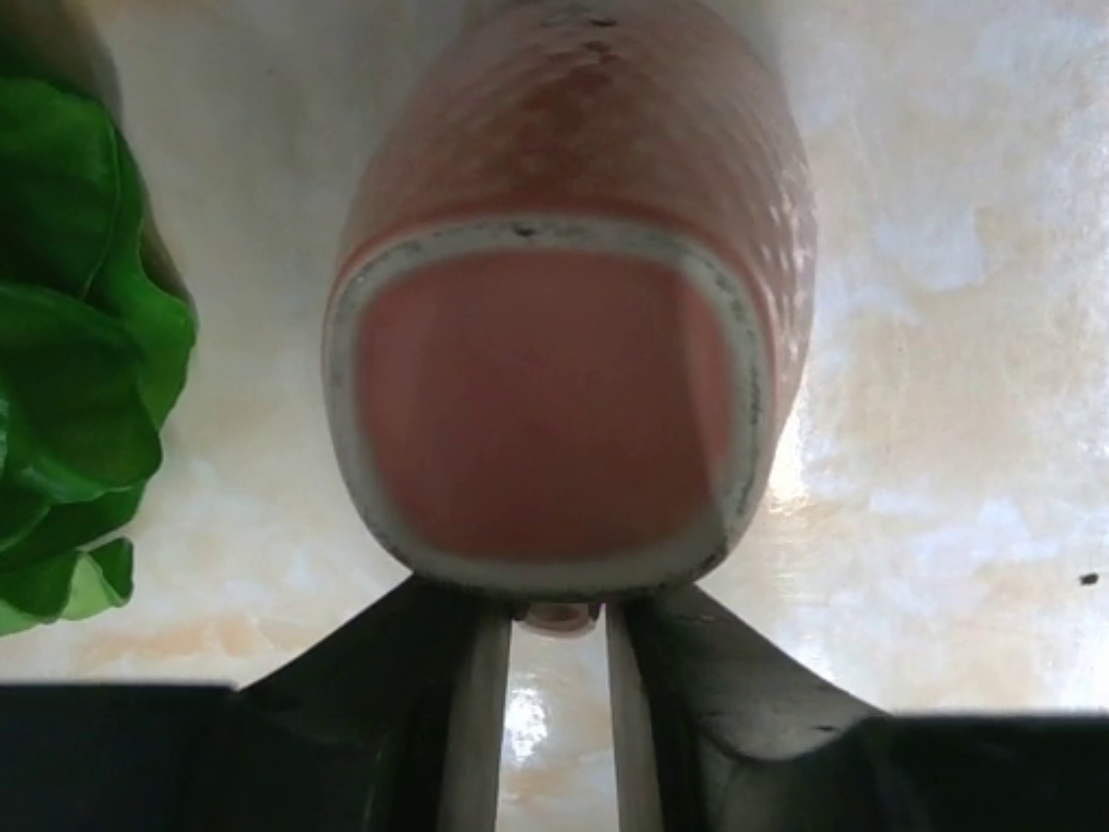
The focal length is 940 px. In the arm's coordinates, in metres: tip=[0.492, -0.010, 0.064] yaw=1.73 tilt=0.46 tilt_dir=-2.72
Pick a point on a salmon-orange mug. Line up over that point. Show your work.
Salmon-orange mug: at (571, 314)
Where the gripper would land: (578, 411)
Gap right in the image ~ 0.008 m
Gap up in the image ~ 0.050 m
Image right, in the arm's axes = (cos(yaw), sin(yaw)) = (cos(1.73), sin(1.73)) = (-0.159, 0.987)
Image up, in the arm's axes = (-sin(yaw), cos(yaw)) = (-0.987, -0.159)
Move = gap right * image right + gap up * image up = 0.008 * (-0.159, 0.987) + 0.050 * (-0.987, -0.159) = (-0.051, 0.000) m
New position = tip + move = (0.492, -0.010) + (-0.051, 0.000) = (0.441, -0.010) m
Distance to move = sqrt((-0.051)**2 + 0.000**2) = 0.051 m
Lined up already (within 0.02 m)? 0.051 >= 0.02, so no
